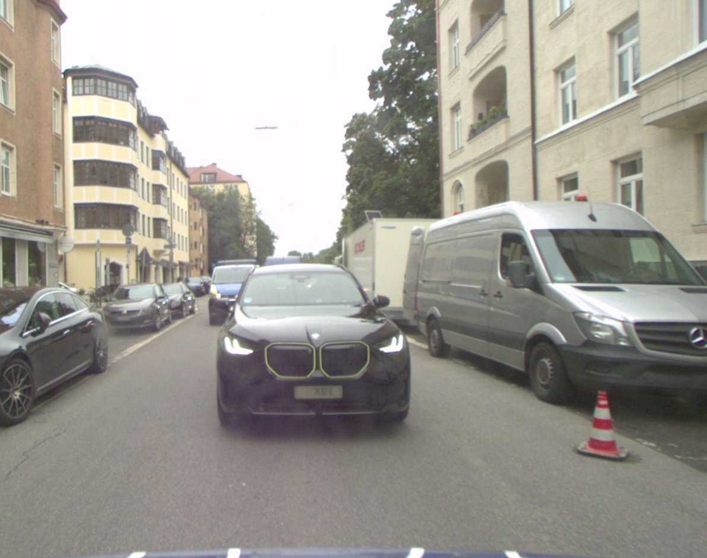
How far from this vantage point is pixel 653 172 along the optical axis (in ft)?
50.2

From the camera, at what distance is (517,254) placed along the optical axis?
27.1ft

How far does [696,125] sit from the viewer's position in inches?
542

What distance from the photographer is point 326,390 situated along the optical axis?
501 cm

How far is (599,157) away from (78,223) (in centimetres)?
3306

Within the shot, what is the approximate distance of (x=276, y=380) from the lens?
501cm

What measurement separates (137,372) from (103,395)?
1.95 meters

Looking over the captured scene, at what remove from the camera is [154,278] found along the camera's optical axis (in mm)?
46896

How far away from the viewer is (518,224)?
7.93 metres

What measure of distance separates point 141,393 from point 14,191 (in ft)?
53.5

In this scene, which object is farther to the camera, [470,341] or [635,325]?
[470,341]

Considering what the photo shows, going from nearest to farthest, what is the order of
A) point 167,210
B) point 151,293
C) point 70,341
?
1. point 70,341
2. point 151,293
3. point 167,210

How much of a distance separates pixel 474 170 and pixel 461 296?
60.3 feet

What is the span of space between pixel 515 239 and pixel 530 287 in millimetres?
891

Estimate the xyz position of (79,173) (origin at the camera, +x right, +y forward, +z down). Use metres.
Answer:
(-20.16, 36.29, -7.76)

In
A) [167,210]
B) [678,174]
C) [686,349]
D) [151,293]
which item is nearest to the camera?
[686,349]

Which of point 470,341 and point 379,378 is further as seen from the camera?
point 470,341

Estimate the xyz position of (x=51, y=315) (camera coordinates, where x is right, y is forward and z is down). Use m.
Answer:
(-4.83, 7.82, 0.59)

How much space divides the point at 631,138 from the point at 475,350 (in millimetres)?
10138

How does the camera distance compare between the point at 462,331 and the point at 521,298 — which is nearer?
the point at 521,298

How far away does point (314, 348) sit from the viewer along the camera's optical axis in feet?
16.3

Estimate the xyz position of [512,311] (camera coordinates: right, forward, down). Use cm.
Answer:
(193, 762, 42)

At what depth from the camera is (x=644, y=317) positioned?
6.26 meters
